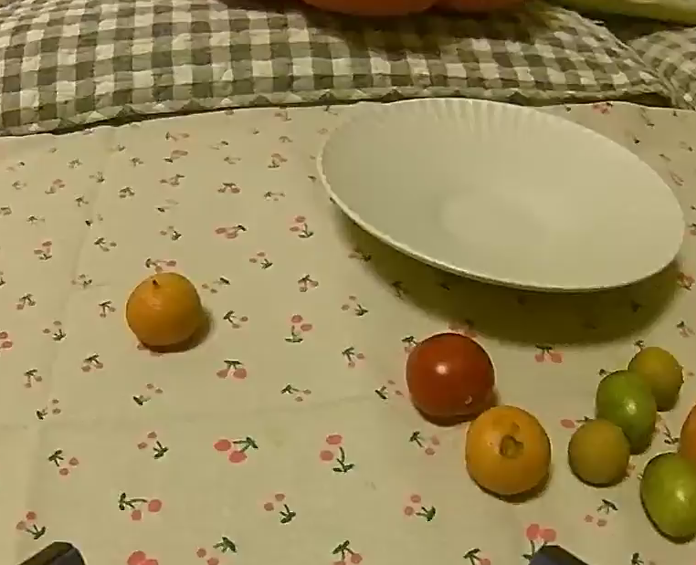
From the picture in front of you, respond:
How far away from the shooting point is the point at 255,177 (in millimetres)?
433

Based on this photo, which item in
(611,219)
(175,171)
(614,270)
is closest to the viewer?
(614,270)

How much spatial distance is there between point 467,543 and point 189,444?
0.394 ft

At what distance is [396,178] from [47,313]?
214mm

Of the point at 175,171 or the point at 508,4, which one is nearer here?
the point at 175,171

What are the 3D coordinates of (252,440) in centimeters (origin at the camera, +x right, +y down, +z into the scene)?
(-3.9, 6.5, 27.4)

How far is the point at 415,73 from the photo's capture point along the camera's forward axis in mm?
527

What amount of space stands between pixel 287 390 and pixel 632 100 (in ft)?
1.410

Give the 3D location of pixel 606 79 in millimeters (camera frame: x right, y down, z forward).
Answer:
(224, -182, 548)

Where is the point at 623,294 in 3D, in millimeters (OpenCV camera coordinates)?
(153, 3, 359)

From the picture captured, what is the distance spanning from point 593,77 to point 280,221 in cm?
33.1

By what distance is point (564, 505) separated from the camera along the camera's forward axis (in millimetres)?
252

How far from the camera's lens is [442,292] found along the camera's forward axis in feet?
1.158

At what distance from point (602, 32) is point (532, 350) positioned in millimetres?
460

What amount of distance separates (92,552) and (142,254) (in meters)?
0.189

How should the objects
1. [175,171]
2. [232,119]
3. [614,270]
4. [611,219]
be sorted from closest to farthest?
1. [614,270]
2. [611,219]
3. [175,171]
4. [232,119]

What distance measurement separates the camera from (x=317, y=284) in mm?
354

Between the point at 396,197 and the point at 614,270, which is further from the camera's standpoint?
the point at 396,197

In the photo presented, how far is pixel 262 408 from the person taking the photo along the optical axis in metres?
0.288

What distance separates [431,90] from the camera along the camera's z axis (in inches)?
20.59

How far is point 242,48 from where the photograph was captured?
0.513 metres

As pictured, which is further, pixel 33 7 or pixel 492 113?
pixel 33 7

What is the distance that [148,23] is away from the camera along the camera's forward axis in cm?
51.7
